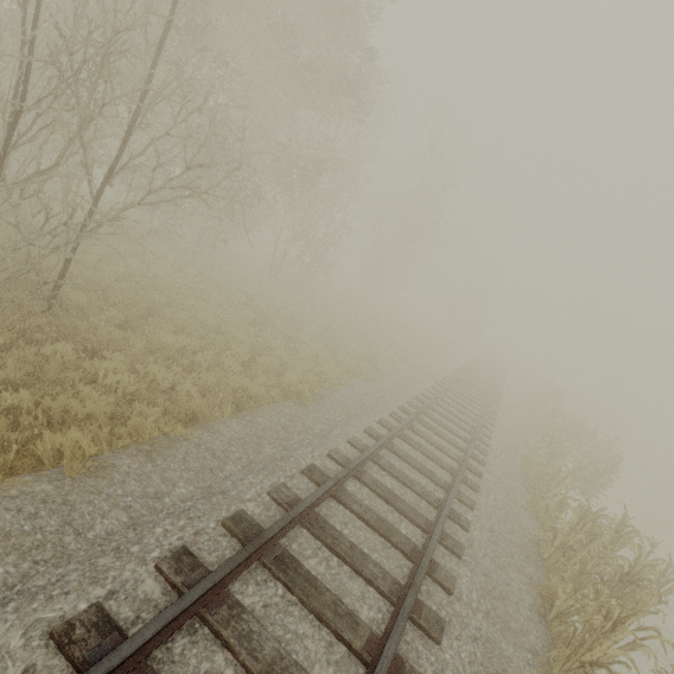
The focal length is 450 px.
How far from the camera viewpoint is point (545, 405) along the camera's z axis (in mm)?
29411

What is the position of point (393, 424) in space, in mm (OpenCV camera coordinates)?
(1309, 2072, 10931)

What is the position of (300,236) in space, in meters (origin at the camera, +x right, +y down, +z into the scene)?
(-1.87, -4.99, 21.68)

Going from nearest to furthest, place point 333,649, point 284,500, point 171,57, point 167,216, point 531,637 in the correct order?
point 333,649 < point 284,500 < point 531,637 < point 171,57 < point 167,216

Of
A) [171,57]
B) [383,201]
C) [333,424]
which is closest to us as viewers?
[333,424]

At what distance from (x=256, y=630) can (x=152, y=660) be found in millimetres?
934

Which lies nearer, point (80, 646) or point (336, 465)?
point (80, 646)

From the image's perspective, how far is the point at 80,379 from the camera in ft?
23.1

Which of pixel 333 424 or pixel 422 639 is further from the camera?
pixel 333 424

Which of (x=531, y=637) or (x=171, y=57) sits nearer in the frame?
(x=531, y=637)

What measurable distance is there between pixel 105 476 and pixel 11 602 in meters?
1.71

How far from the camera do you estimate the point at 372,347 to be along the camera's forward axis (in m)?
20.2

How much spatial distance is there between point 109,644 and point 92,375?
196 inches

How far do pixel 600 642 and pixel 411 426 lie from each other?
224 inches

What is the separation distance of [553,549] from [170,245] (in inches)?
620

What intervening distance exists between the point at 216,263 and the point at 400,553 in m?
15.1

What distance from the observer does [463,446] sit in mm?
11943

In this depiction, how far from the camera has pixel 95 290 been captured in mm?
10009

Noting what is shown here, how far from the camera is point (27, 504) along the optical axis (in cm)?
395

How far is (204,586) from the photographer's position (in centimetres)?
375

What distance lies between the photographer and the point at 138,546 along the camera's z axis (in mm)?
4055

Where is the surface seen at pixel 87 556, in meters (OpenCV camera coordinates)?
(-2.18, 1.91, 3.76)
